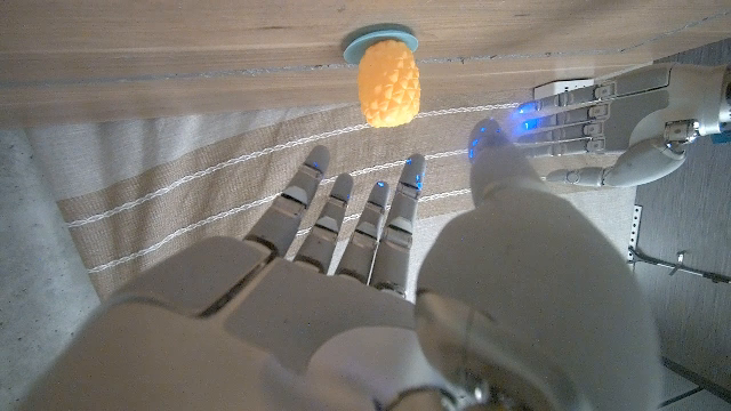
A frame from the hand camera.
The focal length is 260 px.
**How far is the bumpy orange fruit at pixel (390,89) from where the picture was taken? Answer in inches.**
about 12.1 in

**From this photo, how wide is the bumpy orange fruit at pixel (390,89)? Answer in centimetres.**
about 7.4 cm

